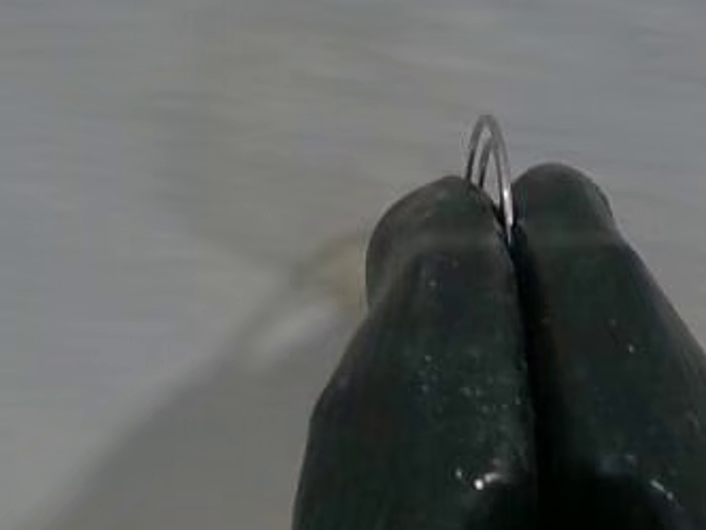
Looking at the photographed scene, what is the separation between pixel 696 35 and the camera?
11.0 centimetres

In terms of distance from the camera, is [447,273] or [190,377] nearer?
[447,273]

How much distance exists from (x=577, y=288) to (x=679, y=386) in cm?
1.2

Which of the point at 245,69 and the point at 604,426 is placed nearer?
the point at 604,426

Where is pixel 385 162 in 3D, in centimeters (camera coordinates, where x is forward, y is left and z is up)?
(13.6, -0.5, 1.6)

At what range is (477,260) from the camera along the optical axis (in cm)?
7.5

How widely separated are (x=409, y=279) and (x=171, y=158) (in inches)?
3.55

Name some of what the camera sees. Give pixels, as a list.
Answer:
- thin metal ring [485,156]

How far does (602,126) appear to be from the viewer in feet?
0.393

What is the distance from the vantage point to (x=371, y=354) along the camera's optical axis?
6.6 cm

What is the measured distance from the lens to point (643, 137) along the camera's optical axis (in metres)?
0.118

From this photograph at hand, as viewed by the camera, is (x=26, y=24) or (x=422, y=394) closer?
(x=422, y=394)

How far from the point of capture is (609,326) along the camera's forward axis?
0.218 ft

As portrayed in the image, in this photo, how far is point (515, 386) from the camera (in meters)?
0.064

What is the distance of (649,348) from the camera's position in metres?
0.065

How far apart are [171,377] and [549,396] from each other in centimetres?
12.3

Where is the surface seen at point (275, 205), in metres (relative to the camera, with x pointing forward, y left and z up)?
(0.148, 0.013, 0.010)

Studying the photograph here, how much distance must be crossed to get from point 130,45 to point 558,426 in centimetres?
10.8
